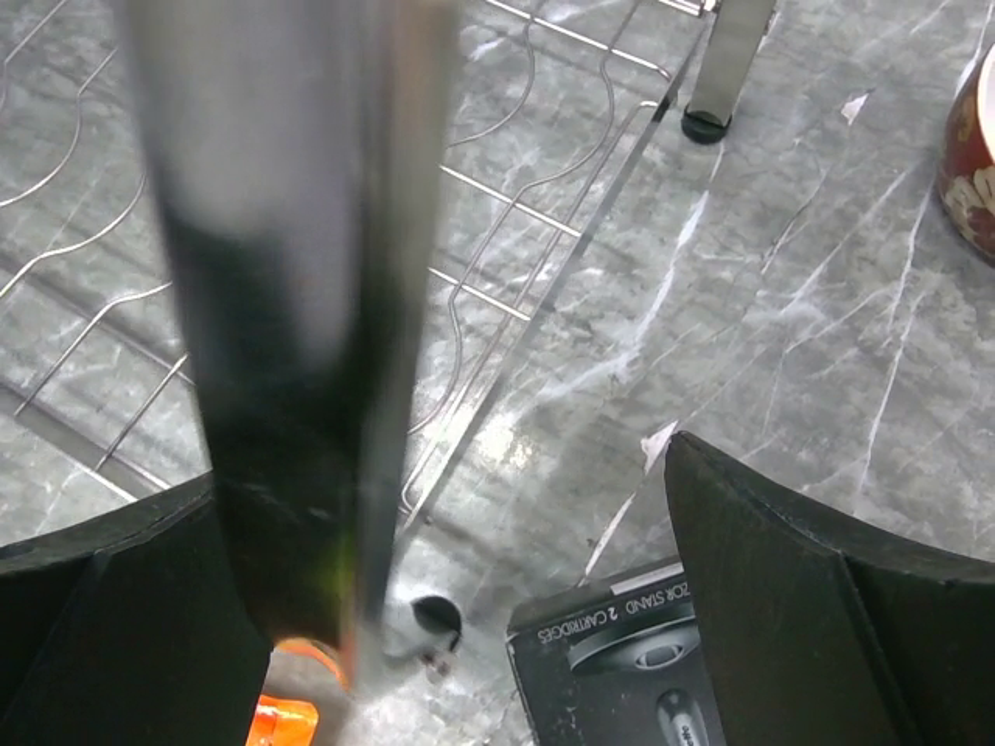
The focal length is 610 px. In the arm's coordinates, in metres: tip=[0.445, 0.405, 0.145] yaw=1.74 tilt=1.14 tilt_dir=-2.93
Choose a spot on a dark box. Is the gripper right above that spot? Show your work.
Dark box: pixel (607, 653)
Spot straight below the gripper: (522, 484)
Gap right in the picture ≈ 0.032 m
Gap up in the picture ≈ -0.060 m
Picture right, in the arm's axes = (cos(yaw), sin(yaw)) = (cos(1.74), sin(1.74)) = (-0.168, 0.986)
Picture up, in the arm's axes = (-sin(yaw), cos(yaw)) = (-0.986, -0.168)
Move = gap right * picture right + gap up * picture up = 0.032 * (-0.168, 0.986) + (-0.060) * (-0.986, -0.168) = (0.054, 0.042) m
New position = tip + move = (0.445, 0.405) + (0.054, 0.042) = (0.499, 0.447) m
Length of the move = sqrt(0.054^2 + 0.042^2) = 0.068 m
Lined up (within 0.02 m)? 0.068 >= 0.02, so no
